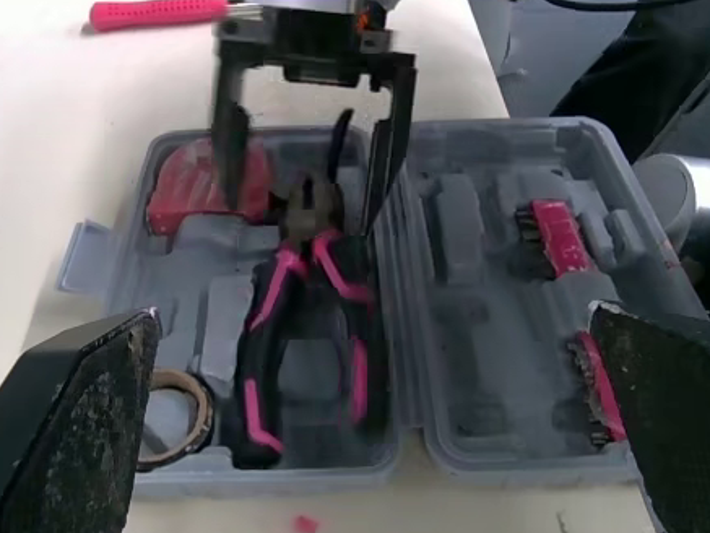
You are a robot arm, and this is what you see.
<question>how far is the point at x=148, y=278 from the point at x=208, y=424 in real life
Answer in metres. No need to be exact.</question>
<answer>0.08</answer>
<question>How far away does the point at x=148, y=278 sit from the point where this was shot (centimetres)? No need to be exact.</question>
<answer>27</answer>
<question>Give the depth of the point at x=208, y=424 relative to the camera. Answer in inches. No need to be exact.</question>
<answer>9</answer>
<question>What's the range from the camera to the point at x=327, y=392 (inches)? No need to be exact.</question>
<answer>9</answer>
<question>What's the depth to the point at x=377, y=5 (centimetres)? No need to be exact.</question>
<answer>26</answer>
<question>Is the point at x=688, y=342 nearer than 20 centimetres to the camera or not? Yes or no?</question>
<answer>Yes.</answer>
